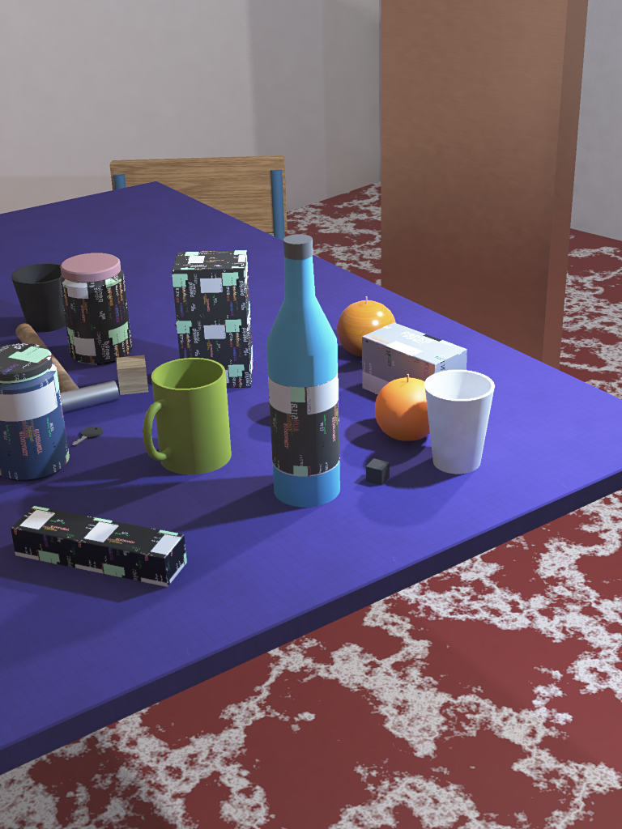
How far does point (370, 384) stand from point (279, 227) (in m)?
1.373

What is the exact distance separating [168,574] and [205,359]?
1.032 feet

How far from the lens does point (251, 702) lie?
232.1 centimetres

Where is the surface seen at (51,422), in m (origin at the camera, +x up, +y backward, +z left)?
(-0.009, -1.337, 0.301)

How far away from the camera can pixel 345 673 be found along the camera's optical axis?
239.0 centimetres

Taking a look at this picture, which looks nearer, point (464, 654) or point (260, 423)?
point (260, 423)

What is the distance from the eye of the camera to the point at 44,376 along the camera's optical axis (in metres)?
1.316

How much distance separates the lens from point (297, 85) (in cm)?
492.9

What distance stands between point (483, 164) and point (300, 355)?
1.897 m

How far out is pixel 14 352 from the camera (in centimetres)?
133.7

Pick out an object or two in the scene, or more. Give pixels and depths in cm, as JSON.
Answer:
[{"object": "cup", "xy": [40, 295], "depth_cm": 171.2}, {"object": "bottle", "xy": [303, 388], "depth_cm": 122.1}]

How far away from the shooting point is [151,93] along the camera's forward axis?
4402mm

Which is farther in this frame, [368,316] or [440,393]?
[368,316]

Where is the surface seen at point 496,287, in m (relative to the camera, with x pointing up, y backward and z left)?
(0.335, -3.049, -0.489)

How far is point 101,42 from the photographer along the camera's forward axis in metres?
4.177

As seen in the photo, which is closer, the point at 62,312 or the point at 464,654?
the point at 62,312

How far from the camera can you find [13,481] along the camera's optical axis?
53.52 inches

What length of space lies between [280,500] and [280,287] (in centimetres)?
65.4
